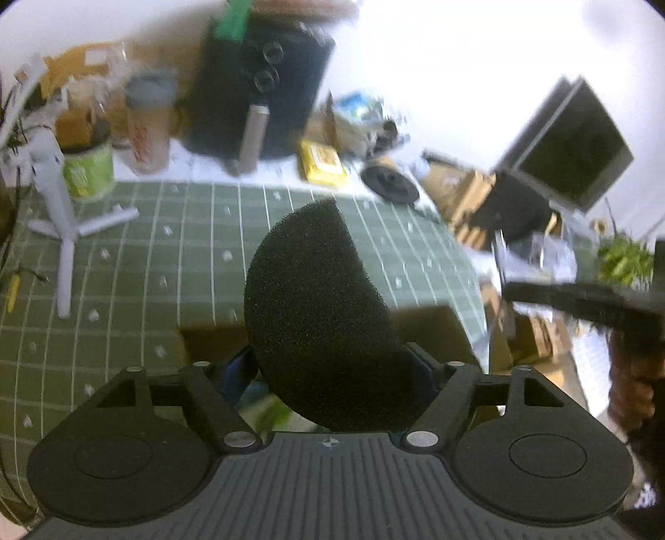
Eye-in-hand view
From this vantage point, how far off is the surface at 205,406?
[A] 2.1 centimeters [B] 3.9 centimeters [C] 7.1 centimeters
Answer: [C] 7.1 centimeters
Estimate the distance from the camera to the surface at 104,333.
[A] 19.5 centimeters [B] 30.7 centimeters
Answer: [B] 30.7 centimeters
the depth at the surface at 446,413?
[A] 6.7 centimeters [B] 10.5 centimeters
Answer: [A] 6.7 centimeters
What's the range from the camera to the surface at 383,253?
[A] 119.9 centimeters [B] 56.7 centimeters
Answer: [B] 56.7 centimeters
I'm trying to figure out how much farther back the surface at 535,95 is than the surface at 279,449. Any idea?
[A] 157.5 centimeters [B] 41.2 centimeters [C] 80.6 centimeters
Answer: [C] 80.6 centimeters
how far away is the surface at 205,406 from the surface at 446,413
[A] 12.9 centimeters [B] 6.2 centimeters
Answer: [B] 6.2 centimeters
